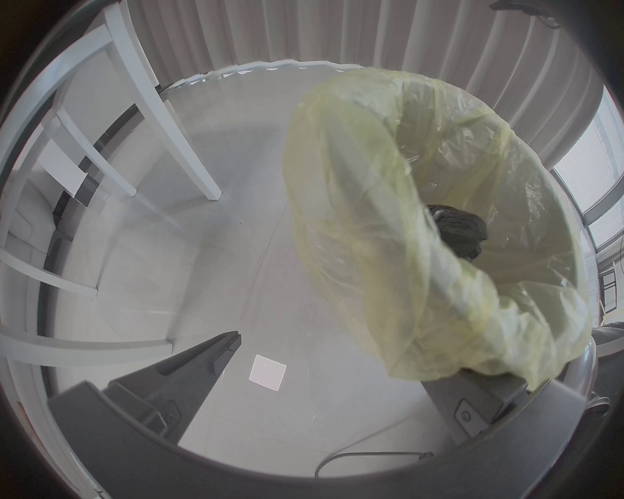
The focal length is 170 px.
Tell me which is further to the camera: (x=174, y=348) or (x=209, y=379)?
(x=174, y=348)

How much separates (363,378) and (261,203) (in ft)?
1.28

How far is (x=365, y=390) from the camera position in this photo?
0.744 feet

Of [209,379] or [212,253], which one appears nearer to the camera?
[209,379]

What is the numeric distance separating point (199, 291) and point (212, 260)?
67mm

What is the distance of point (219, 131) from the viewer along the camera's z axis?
46.4 centimetres

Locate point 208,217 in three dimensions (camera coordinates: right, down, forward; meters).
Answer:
(-0.236, -0.074, 0.345)

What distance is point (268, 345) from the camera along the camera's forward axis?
0.852 feet

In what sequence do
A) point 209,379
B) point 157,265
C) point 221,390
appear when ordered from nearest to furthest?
point 209,379 < point 221,390 < point 157,265

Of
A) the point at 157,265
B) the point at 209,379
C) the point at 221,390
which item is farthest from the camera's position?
the point at 157,265

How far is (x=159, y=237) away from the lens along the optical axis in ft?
1.08

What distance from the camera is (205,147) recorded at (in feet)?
1.43

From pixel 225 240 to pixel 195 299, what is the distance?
133mm

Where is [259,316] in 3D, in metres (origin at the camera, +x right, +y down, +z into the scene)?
(-0.092, 0.117, 0.277)

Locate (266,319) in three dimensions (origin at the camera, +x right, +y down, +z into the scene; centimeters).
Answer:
(-8.0, 12.1, 27.5)

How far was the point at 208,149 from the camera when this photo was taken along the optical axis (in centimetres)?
43.1

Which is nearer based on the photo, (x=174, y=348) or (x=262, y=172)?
(x=174, y=348)

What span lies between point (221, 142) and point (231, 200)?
0.848 ft

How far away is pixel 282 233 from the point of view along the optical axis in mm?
329

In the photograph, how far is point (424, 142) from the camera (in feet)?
0.51

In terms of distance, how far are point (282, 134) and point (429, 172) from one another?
1.402 ft

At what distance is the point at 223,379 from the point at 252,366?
0.07m

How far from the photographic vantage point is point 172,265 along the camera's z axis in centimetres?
30.7
